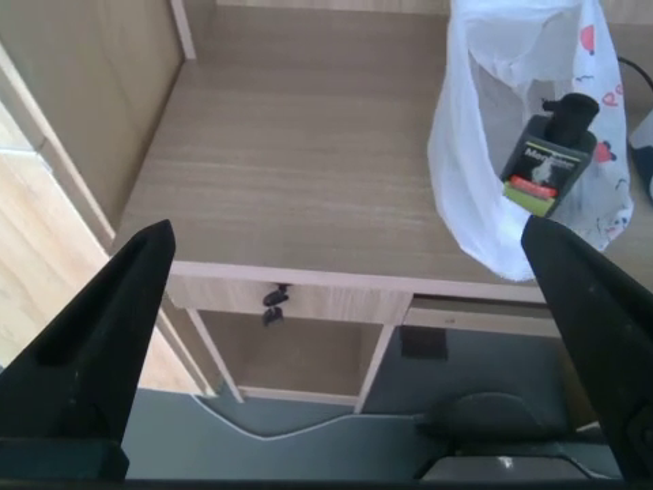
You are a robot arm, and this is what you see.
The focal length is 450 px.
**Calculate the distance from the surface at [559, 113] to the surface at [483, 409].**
approx. 33.4 inches

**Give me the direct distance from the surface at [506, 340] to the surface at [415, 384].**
approx. 10.6 inches

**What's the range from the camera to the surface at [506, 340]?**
approx. 46.0 inches

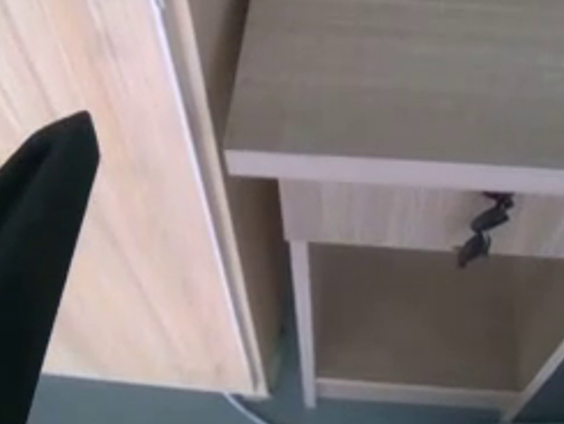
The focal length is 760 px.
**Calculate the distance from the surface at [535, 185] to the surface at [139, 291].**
approx. 16.6 inches

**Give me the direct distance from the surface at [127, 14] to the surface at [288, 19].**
approx. 5.2 inches

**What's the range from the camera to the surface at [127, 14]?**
approx. 16.1 inches

